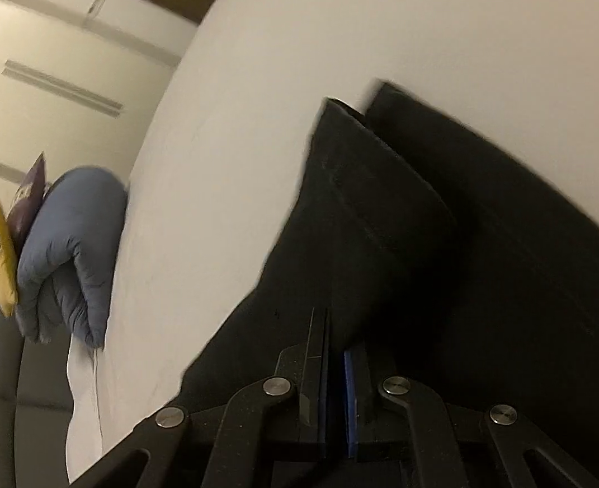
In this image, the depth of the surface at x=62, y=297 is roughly 26.4 inches.
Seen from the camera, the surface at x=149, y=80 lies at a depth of 74.8 inches.
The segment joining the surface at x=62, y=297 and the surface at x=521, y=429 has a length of 34.2 inches.
